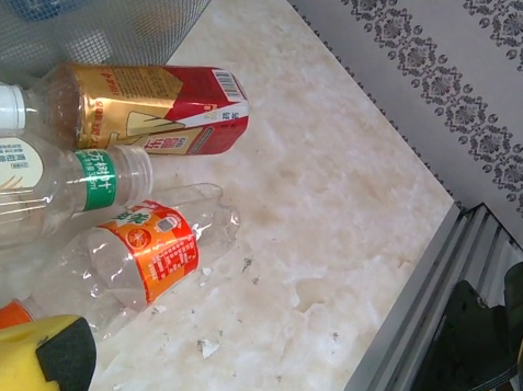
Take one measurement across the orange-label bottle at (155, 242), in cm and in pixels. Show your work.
Real span ≈ 5.3 cm
Endpoints: (133, 207), (178, 279)
Apparent span = √((178 − 133)² + (279 − 207)²) = 85 px
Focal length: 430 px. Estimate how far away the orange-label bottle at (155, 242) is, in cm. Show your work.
Depth = focal length × real span ÷ apparent span = 430 × 5.3 ÷ 85 = 26.8 cm
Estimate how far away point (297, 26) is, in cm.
64.6
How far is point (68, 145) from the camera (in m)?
0.284
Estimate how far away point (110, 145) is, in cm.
29.4
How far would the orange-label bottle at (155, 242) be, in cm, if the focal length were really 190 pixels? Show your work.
Depth = focal length × real span ÷ apparent span = 190 × 5.3 ÷ 85 = 11.8 cm
